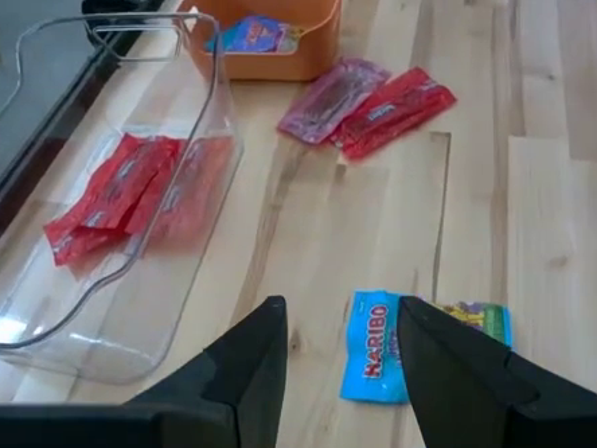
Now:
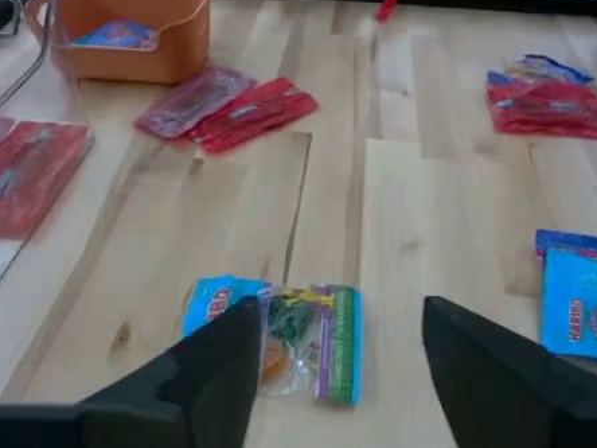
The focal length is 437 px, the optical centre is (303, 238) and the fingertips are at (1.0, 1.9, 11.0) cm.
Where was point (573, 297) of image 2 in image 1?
out of view
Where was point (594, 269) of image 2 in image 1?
out of view
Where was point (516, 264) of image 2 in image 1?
out of view
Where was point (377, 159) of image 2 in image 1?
[521, 161]
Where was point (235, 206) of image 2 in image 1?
[381, 217]
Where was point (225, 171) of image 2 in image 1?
[367, 178]
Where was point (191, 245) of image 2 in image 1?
[344, 257]
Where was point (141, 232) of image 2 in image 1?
[297, 243]
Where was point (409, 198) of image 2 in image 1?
[558, 207]
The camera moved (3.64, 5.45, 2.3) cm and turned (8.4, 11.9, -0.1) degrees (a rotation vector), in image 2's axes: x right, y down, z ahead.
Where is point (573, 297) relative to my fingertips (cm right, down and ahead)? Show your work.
Same point in image 1: out of view, so can't triangulate
Depth: about 23.9 cm
Right of the camera: about 14.9 cm
Down from the camera: about 3.3 cm
Offset = (right, down, depth) - fingertips = (14.9, 3.3, 23.9) - (1.0, 1.9, 11.0) = (13.9, 1.4, 12.9) cm
Between the fingers? no
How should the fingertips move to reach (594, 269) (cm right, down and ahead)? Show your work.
Same point in image 1: out of view, so can't triangulate
Depth: about 25.0 cm
Right of the camera: about 16.9 cm
Down from the camera: about 1.8 cm
Offset = (right, down, depth) - fingertips = (16.9, 1.8, 25.0) - (1.0, 1.9, 11.0) = (15.9, -0.1, 14.0) cm
Between the fingers? no
